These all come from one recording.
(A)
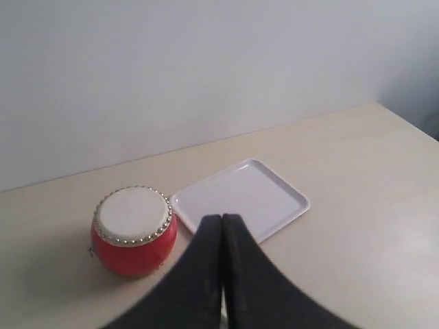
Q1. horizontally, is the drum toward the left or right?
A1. left

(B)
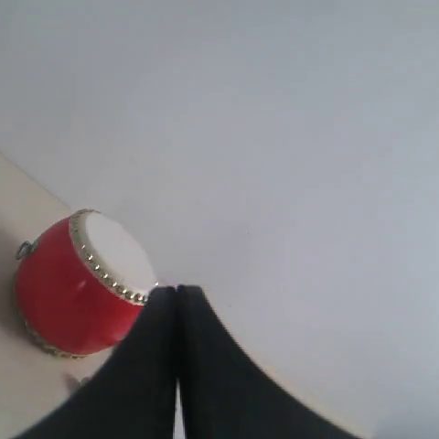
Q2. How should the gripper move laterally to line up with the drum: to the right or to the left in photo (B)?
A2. left

